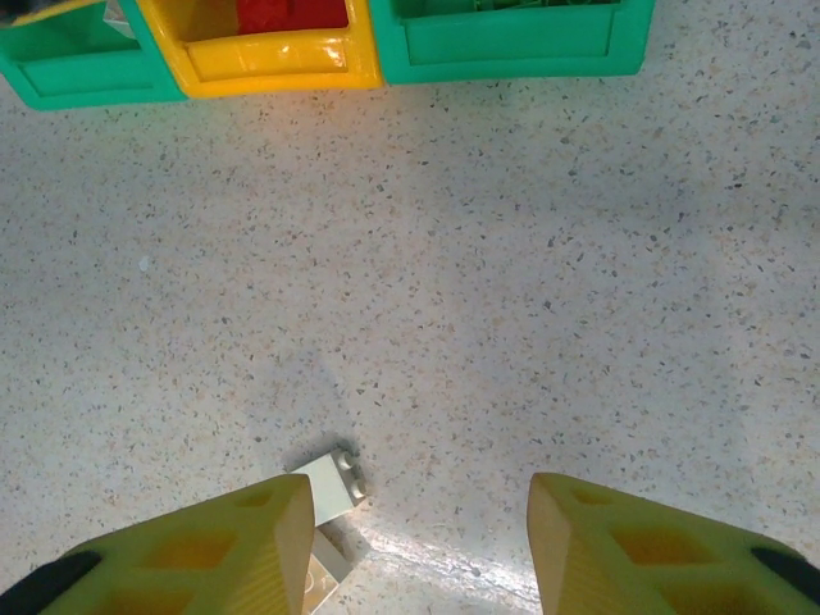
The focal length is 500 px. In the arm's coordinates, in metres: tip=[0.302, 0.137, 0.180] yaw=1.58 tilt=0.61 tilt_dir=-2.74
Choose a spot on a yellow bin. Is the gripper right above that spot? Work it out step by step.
Yellow bin: pixel (212, 60)
Going straight down, the gripper lands at: (505, 410)
Gap right in the image ≈ -0.144 m
Gap up in the image ≈ 0.186 m
Image right, in the arm's axes = (cos(yaw), sin(yaw)) = (cos(1.58), sin(1.58)) = (-0.009, 1.000)
Image up, in the arm's axes = (-sin(yaw), cos(yaw)) = (-1.000, -0.009)
Move = gap right × image right + gap up × image up = -0.144 × (-0.009, 1.000) + 0.186 × (-1.000, -0.009) = (-0.185, -0.146) m
Target = tip + move = (0.302, 0.137) + (-0.185, -0.146) = (0.117, -0.009) m
Distance to move = √((-0.185)² + (-0.146)²) = 0.236 m
Lined up (within 0.02 m)? 0.236 ≥ 0.02, so no
